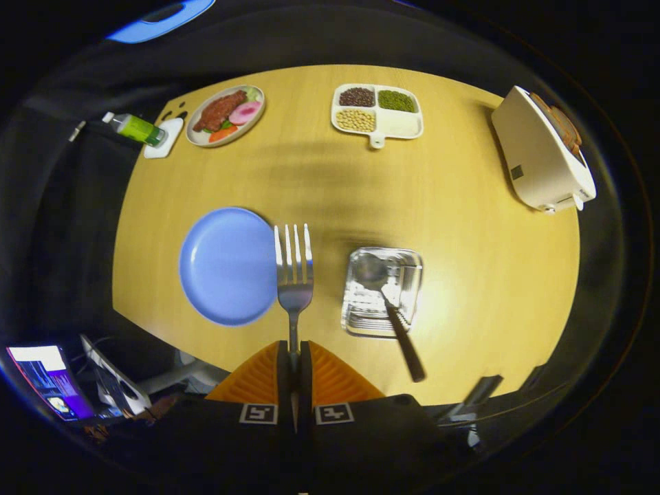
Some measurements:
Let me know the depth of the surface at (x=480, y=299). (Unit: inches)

11.1 in

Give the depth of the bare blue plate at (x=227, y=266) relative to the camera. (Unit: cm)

35.2 cm

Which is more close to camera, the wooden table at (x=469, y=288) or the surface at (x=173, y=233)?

the wooden table at (x=469, y=288)

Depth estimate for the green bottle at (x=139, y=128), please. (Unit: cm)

31.7 cm

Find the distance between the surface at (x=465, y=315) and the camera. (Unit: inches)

11.2 in

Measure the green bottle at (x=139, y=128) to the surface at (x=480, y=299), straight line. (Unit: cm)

80.2 cm

